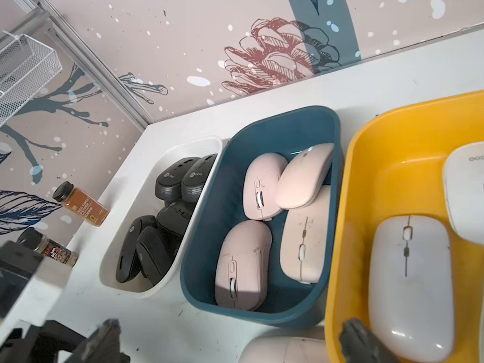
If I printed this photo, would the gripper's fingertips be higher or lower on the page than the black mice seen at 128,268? Lower
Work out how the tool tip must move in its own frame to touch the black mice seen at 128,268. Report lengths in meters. Left by 0.143m; down by 0.187m; forward by 0.221m
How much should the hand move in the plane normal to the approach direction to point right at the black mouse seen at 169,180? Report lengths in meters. Left by 0.101m; down by 0.113m
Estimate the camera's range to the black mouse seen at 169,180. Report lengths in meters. 0.438m
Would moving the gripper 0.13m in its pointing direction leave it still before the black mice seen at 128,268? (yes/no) Yes
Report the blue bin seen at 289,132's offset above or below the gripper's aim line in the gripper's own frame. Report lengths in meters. Down by 0.032m
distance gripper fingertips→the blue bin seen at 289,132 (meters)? 0.317m
